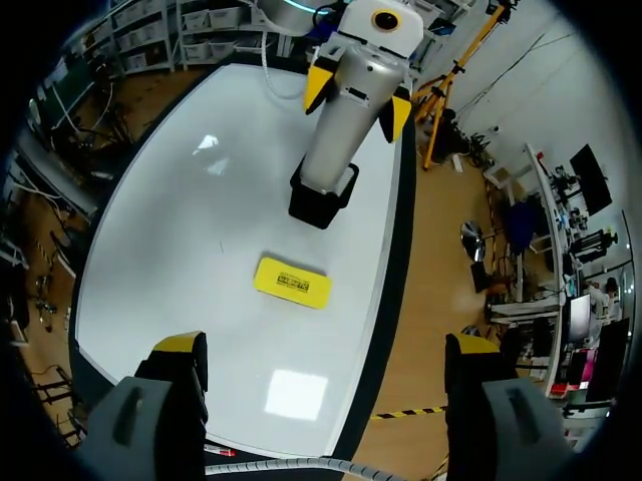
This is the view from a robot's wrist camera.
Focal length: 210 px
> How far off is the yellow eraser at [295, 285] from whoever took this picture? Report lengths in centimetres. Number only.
29.5
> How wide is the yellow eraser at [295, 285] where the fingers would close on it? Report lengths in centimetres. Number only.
4.8
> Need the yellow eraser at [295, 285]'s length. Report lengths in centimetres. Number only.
10.6
